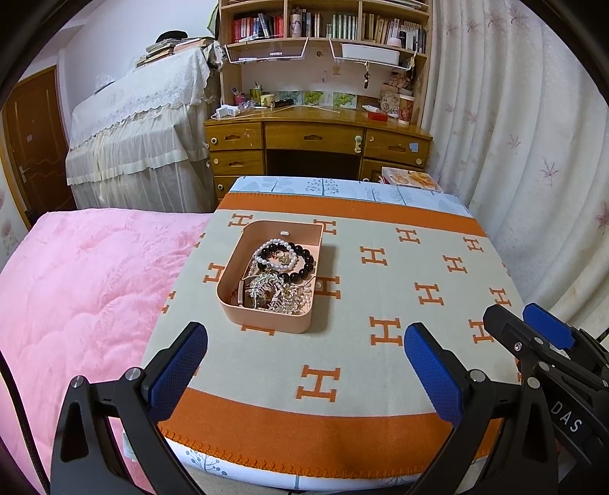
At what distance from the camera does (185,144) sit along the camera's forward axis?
1075 millimetres

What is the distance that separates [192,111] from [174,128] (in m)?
0.154

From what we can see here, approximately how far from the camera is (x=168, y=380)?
0.228ft

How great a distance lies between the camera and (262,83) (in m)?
1.254

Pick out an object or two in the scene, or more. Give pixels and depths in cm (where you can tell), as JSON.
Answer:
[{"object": "wooden desk", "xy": [315, 137], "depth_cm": 103.7}, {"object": "pink quilt", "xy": [76, 286]}, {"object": "black bead bracelet", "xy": [308, 264]}, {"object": "white pearl bracelet", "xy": [267, 246]}, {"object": "pink open jewelry box", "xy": [244, 248], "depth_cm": 37.5}, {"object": "lace-covered piano", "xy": [137, 130]}]

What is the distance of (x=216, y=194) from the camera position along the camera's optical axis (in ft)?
4.545

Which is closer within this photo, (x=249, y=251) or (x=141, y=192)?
(x=249, y=251)

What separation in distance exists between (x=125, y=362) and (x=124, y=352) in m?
0.027

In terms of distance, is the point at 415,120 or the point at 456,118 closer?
the point at 456,118

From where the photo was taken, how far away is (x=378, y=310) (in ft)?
1.062

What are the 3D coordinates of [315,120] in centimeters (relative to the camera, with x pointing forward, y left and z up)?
(97.7, -5.9, 65.9)

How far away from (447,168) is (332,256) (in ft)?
2.869

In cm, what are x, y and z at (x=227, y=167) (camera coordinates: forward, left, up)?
(120.6, 42.4, 51.2)

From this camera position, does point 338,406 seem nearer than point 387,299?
Yes

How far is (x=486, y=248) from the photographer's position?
0.425m

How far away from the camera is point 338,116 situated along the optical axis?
105.5 cm

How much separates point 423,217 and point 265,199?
0.378m

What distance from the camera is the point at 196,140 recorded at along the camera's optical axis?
1.121 meters
